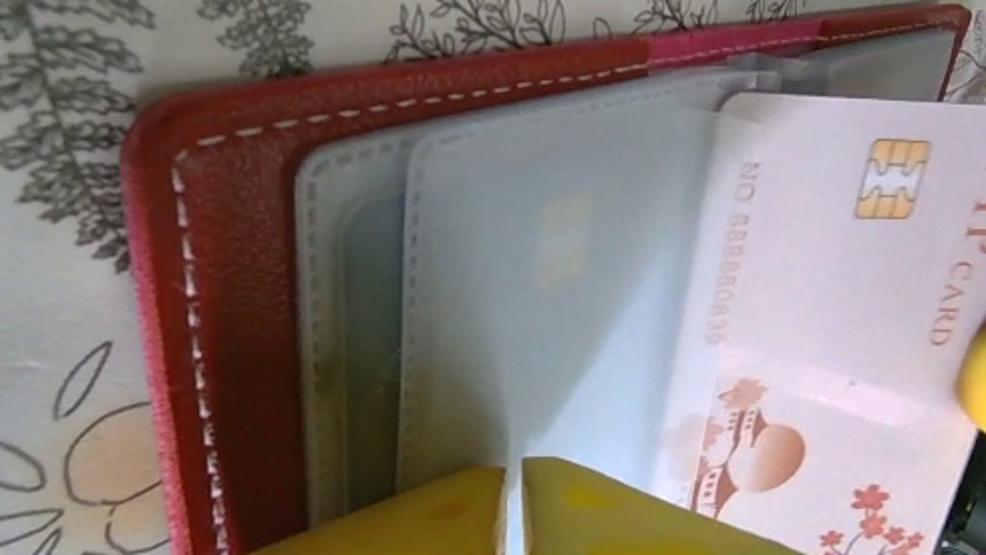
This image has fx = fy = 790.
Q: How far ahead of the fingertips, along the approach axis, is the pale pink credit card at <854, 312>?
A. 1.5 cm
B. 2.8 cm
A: B
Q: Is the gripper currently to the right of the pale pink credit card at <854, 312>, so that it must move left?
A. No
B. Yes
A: A
